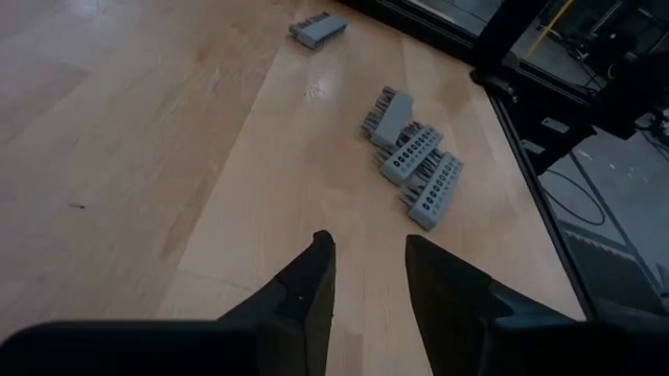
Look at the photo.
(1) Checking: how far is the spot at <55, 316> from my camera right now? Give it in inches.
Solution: 4.5
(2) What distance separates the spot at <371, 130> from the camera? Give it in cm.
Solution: 25.4
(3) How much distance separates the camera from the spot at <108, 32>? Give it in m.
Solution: 0.217
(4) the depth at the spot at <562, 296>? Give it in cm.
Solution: 22.3
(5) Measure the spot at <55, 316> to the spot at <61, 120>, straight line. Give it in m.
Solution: 0.099
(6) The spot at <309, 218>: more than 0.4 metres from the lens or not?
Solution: No
